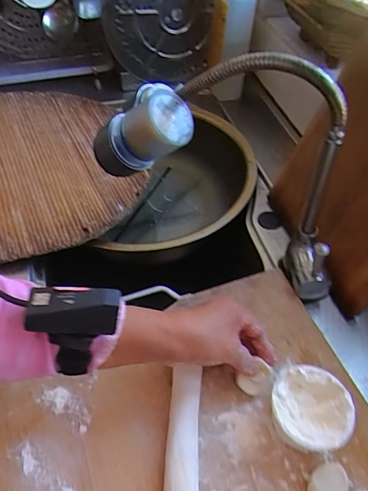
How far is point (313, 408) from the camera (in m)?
0.36
